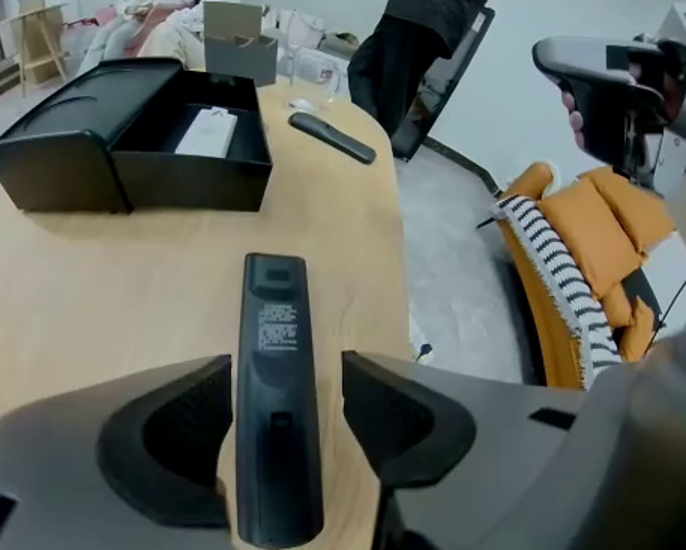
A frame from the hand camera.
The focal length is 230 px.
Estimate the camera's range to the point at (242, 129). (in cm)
approx. 25.5 cm
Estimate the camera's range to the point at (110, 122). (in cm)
approx. 9.6 cm
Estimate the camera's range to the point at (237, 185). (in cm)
approx. 16.8 cm
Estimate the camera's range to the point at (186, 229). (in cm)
approx. 16.3 cm
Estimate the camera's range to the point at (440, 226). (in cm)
approx. 122.6 cm
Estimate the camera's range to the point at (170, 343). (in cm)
approx. 12.3 cm
